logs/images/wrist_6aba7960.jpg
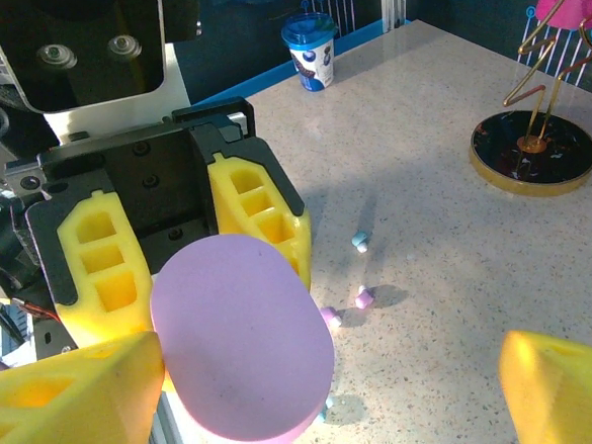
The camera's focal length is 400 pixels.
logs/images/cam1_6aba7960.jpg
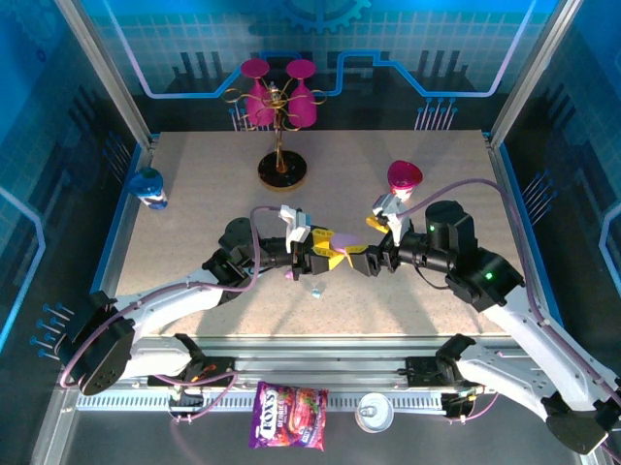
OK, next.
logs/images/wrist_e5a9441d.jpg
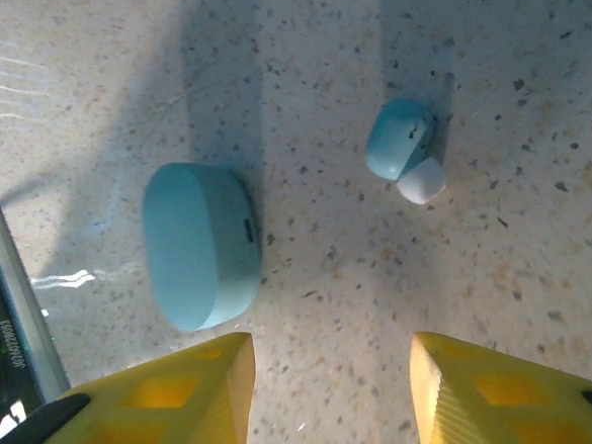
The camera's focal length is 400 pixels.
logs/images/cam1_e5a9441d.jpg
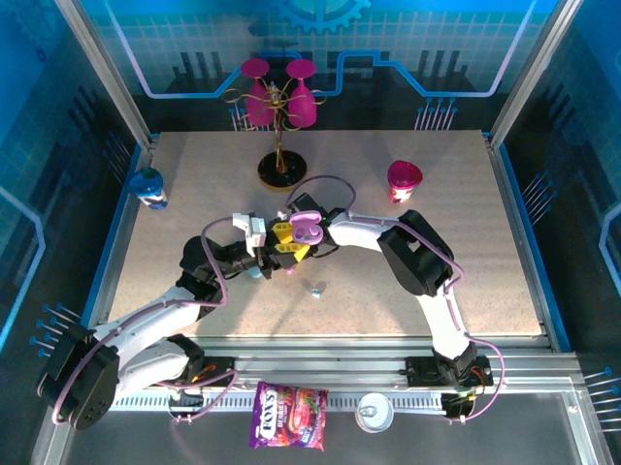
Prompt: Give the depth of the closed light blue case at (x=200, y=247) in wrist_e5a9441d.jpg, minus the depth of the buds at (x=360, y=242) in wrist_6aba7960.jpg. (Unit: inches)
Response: -13.5

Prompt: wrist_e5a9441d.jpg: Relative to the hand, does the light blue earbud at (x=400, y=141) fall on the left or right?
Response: right

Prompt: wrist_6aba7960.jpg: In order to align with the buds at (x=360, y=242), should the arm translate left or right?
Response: right

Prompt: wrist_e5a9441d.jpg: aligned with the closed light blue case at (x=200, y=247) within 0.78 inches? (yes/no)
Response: No.

